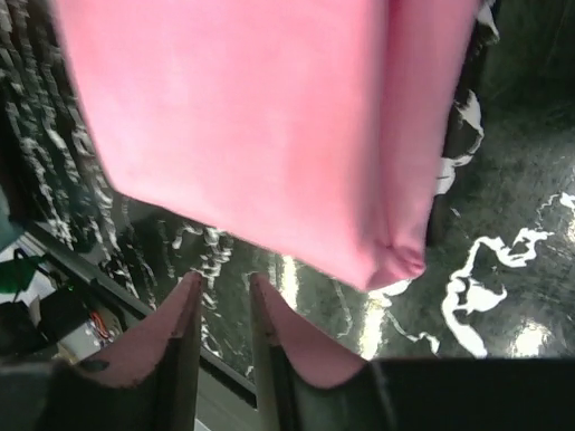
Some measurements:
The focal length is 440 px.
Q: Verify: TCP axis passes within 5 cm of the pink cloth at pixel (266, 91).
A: yes
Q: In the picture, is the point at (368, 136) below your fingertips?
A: no
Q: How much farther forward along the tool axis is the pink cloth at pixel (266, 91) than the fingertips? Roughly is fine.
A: 0.08 m
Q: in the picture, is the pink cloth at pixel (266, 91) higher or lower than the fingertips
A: higher
